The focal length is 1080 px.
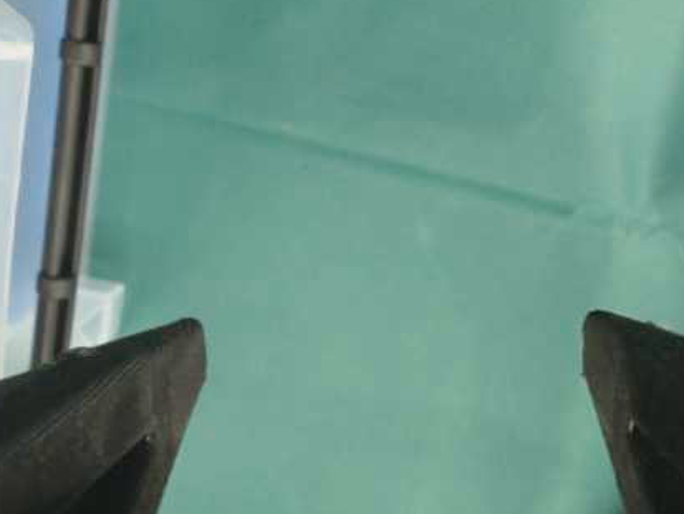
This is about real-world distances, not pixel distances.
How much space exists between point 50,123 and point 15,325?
0.051 metres

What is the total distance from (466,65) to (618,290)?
0.093m

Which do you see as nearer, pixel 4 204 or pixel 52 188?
pixel 4 204

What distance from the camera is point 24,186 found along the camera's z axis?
0.263m

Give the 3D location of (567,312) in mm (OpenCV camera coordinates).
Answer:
(78, 19, 371)

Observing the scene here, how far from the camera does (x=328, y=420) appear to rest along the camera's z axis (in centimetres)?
39.1

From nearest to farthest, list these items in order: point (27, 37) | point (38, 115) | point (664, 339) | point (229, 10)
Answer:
point (664, 339), point (27, 37), point (38, 115), point (229, 10)

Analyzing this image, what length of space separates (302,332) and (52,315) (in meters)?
0.120

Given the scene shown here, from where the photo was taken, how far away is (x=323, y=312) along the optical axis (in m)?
0.381

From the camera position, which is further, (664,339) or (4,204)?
(4,204)

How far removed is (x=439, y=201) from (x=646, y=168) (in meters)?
0.070

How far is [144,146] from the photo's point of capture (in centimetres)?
37.2

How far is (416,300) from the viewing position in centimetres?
37.6

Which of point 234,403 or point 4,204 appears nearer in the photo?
point 4,204

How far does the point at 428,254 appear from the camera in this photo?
0.371 metres

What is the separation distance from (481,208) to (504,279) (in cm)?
2.7

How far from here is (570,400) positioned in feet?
1.243

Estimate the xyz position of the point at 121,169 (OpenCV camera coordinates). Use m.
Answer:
(-0.075, -0.030, 0.375)

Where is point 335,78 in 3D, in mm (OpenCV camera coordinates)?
(-2, -59, 359)

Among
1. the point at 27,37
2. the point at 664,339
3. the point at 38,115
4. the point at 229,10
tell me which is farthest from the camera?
the point at 229,10

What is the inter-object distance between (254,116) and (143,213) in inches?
2.05

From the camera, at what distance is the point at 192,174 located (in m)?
0.373

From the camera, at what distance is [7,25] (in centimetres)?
20.6
